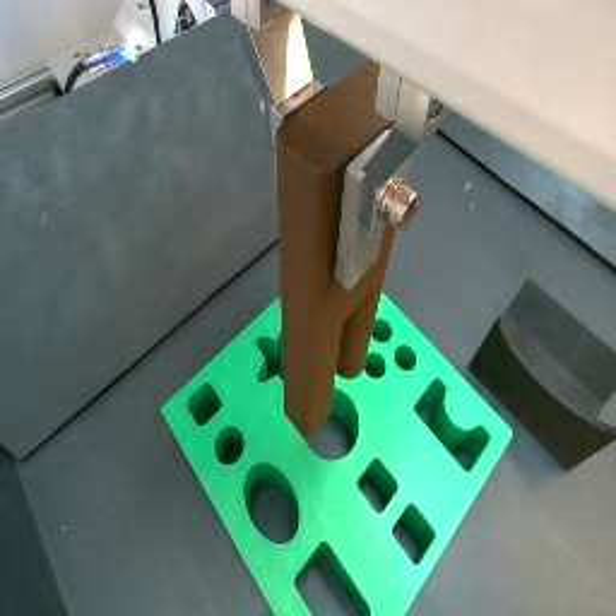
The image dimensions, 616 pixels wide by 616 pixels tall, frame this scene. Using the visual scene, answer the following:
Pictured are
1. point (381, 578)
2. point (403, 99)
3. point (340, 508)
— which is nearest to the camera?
point (403, 99)

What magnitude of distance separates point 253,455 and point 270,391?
49mm

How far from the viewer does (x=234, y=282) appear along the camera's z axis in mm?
473

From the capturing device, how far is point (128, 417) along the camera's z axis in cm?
39.6

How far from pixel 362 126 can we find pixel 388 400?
0.856 ft

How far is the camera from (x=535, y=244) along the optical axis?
1.659 ft

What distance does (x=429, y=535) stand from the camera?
0.310m

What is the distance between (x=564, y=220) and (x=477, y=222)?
0.114m

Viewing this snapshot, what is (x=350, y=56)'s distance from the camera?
1.710 ft

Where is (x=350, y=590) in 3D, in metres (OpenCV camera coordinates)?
(0.041, 0.175, 0.312)

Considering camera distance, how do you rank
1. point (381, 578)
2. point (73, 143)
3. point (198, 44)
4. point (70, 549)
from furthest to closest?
point (198, 44), point (73, 143), point (70, 549), point (381, 578)

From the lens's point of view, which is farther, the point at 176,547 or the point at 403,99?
the point at 176,547

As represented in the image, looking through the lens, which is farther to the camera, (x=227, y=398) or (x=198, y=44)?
(x=198, y=44)

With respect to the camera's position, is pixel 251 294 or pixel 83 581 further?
pixel 251 294

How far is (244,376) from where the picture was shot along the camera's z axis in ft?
1.188

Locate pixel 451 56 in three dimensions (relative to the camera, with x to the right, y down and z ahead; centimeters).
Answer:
(2.7, -3.5, 6.8)

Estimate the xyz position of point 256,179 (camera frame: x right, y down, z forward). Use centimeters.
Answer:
(-5.5, -12.3, 47.0)

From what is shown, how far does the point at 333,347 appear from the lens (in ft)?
0.589

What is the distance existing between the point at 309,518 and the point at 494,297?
31.6 cm

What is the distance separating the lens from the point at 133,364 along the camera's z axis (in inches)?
16.44

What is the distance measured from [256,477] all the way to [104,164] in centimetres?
28.0

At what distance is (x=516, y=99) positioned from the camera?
6.4 cm

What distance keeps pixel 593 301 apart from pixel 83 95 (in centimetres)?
60.6
